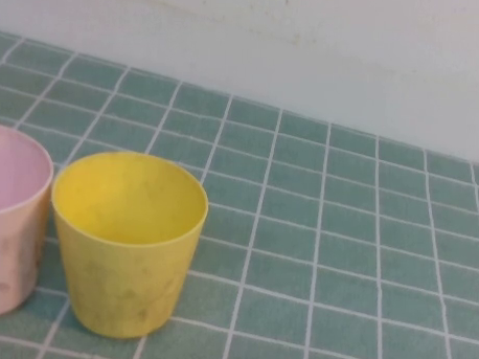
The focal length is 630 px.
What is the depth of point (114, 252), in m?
0.30
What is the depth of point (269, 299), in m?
0.39
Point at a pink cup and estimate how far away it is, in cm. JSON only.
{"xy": [8, 234], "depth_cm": 30.3}
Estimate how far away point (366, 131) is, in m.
0.57
